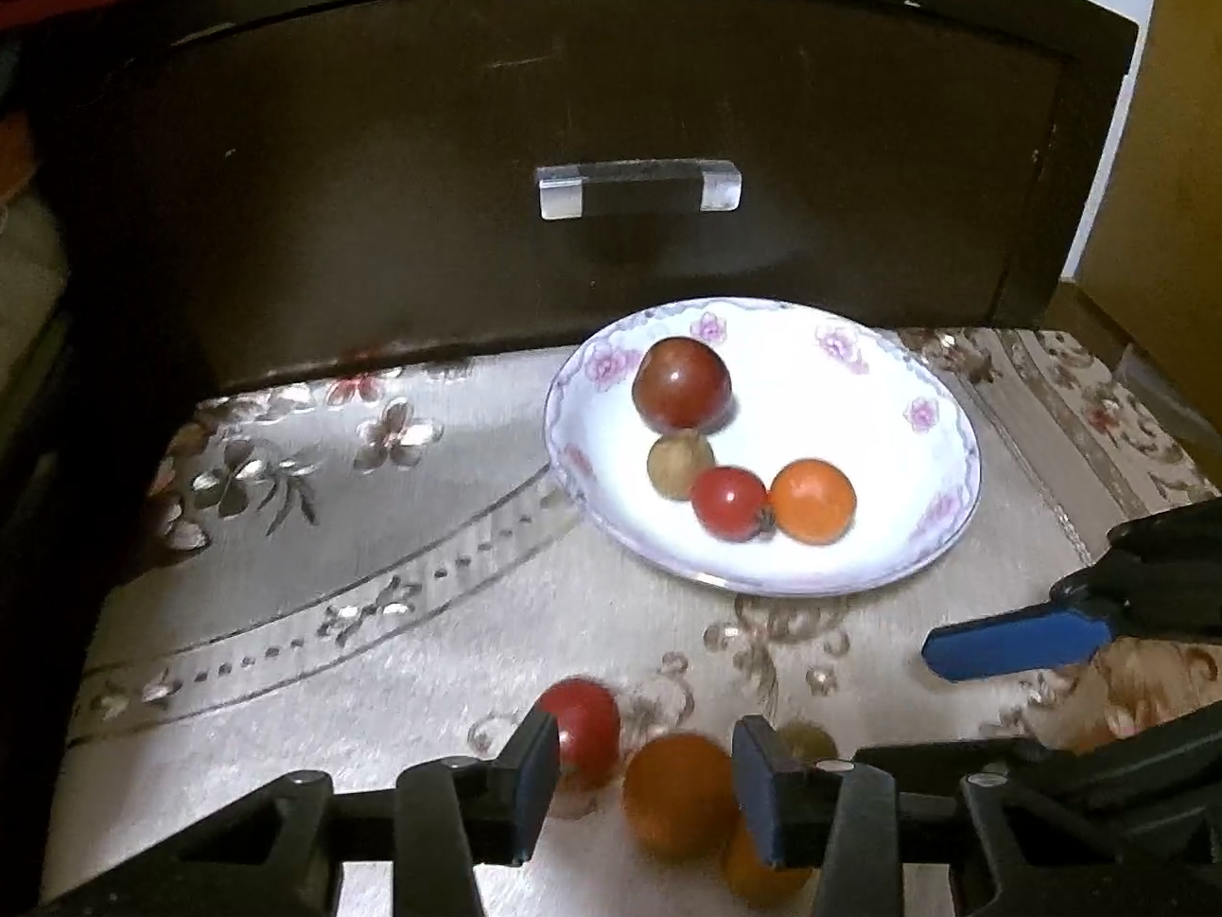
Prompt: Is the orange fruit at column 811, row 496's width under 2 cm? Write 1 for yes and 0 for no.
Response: 0

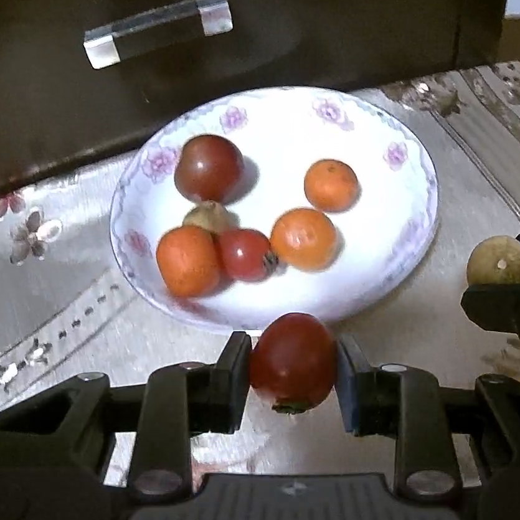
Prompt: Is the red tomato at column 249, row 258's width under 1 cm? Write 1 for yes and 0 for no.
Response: 0

